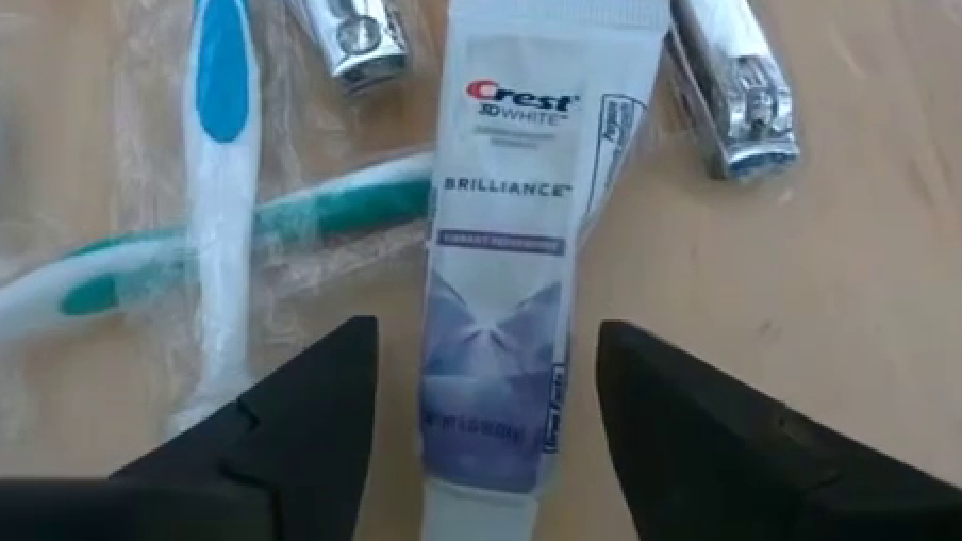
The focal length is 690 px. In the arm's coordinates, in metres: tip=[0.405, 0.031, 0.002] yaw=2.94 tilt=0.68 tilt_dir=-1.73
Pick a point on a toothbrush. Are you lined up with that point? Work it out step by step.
Toothbrush: pixel (220, 73)
Going straight down, the gripper lands at: (505, 344)
Error right in the image ~ -0.049 m
Error up in the image ~ 0.047 m
Image right, in the arm's axes = (cos(yaw), sin(yaw)) = (cos(2.94), sin(2.94)) = (-0.980, 0.200)
Image up, in the arm's axes = (-sin(yaw), cos(yaw)) = (-0.200, -0.980)
Move = error right * image right + error up * image up = -0.049 * (-0.980, 0.200) + 0.047 * (-0.200, -0.980) = (0.039, -0.056) m
New position = tip + move = (0.405, 0.031) + (0.039, -0.056) = (0.444, -0.025) m
Distance to move = sqrt(0.039**2 + (-0.056)**2) = 0.068 m
Lined up (within 0.02 m)? 0.068 >= 0.02, so no
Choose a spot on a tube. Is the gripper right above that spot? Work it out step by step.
Tube: pixel (511, 267)
Going straight down, the gripper lands at: (505, 344)
Error right in the image ~ 0.000 m
Error up in the image ~ 0.009 m
Image right, in the arm's axes = (cos(yaw), sin(yaw)) = (cos(2.94), sin(2.94)) = (-0.980, 0.200)
Image up, in the arm's axes = (-sin(yaw), cos(yaw)) = (-0.200, -0.980)
Move = error right * image right + error up * image up = 0.000 * (-0.980, 0.200) + 0.009 * (-0.200, -0.980) = (-0.002, -0.009) m
New position = tip + move = (0.405, 0.031) + (-0.002, -0.009) = (0.403, 0.022) m
Distance to move = sqrt((-0.002)**2 + (-0.009)**2) = 0.009 m
Lined up (within 0.02 m)? 0.009 < 0.02, so yes
